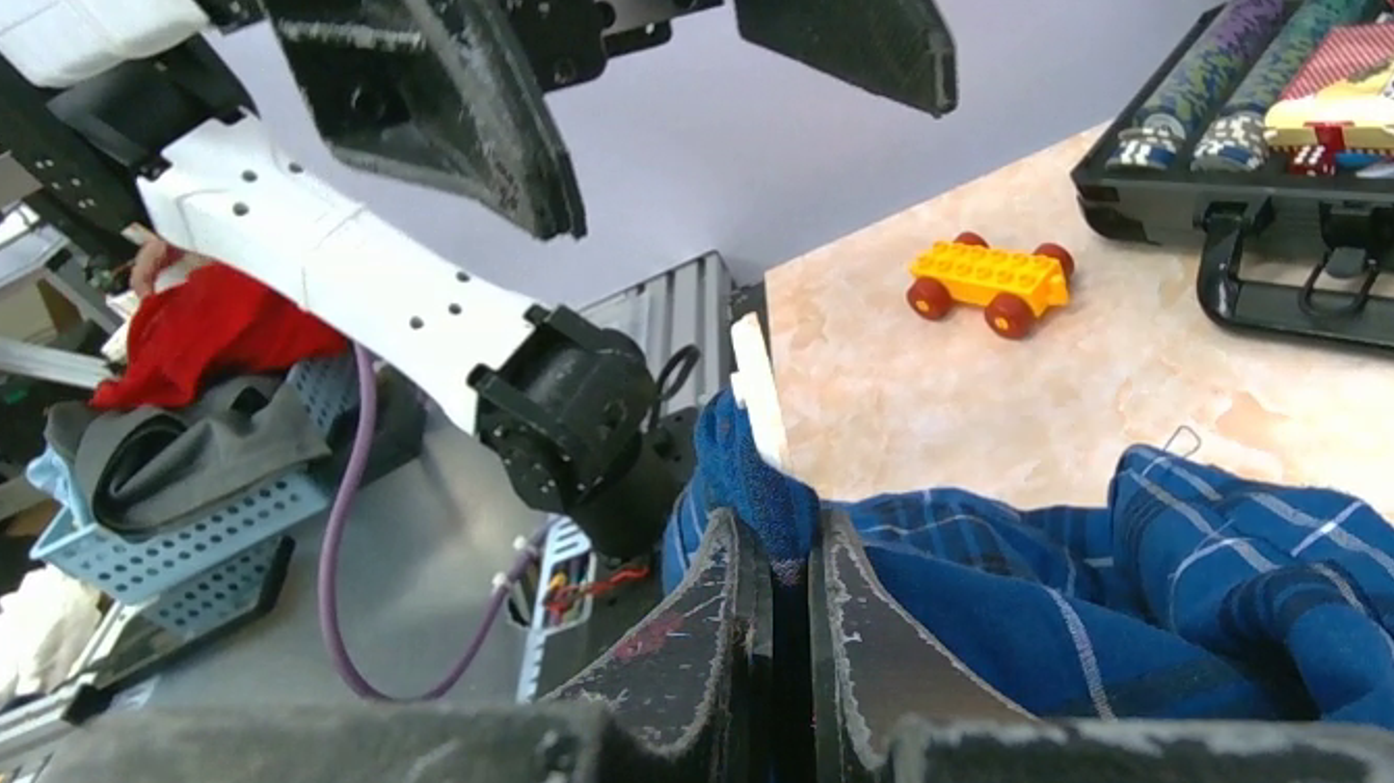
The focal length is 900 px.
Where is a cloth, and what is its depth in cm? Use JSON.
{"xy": [219, 327], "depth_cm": 72.8}
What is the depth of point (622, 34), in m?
0.202
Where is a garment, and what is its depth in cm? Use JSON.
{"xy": [165, 462], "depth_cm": 65.2}
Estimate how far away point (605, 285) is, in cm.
78.6
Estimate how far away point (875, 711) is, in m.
0.071
